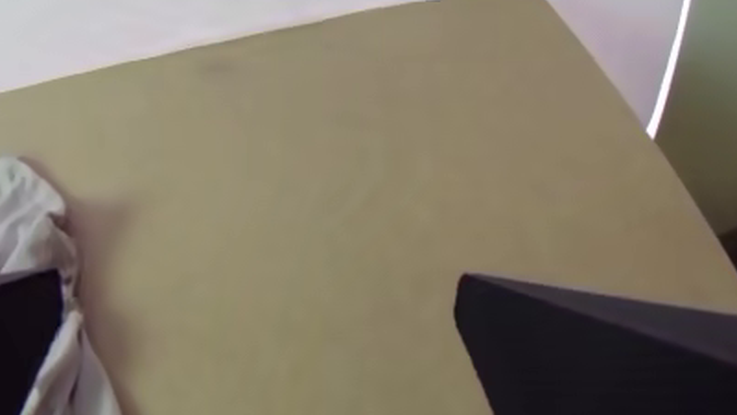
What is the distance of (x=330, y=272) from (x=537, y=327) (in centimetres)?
30.7

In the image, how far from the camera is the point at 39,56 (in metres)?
0.551

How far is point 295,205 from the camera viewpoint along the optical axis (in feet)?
1.394

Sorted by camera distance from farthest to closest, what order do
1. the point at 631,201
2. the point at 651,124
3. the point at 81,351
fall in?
the point at 651,124, the point at 631,201, the point at 81,351

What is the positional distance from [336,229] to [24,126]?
0.313m

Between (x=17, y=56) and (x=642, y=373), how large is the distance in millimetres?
630

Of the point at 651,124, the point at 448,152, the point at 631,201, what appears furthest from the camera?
the point at 651,124

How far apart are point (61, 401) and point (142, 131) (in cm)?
24.5

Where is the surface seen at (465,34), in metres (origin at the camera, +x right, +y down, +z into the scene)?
(0.087, -0.148, 0.536)

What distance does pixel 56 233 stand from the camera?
0.384m

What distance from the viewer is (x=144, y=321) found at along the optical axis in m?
0.371

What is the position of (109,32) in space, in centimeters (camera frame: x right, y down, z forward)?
(-24.6, -16.6, 55.4)

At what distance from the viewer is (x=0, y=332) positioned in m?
0.079

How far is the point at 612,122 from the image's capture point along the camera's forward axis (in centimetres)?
45.2

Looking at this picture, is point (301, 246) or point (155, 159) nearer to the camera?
point (301, 246)

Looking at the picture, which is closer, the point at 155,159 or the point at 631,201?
the point at 631,201

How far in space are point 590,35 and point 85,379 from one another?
0.651 metres

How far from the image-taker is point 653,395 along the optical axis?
6.3 cm

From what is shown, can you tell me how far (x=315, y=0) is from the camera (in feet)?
1.932

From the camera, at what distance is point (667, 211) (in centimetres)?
39.5

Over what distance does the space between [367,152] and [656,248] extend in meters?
0.213

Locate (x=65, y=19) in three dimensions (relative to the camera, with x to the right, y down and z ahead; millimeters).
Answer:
(-285, -176, 532)

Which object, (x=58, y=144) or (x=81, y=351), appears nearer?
(x=81, y=351)
